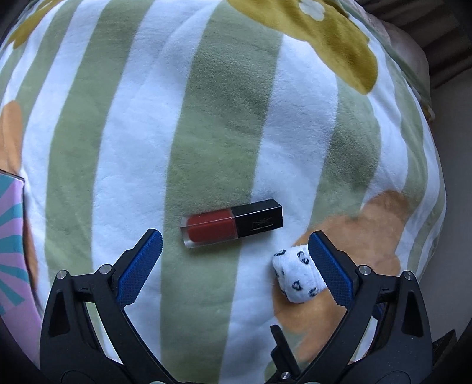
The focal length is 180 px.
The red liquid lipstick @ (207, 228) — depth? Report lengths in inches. 5.3 inches
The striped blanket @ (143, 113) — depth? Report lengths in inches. 5.2 inches
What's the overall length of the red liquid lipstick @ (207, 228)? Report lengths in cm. 8.1 centimetres
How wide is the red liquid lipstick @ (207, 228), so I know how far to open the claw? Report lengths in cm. 2.5 centimetres
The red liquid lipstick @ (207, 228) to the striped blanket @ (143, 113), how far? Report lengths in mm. 109 millimetres
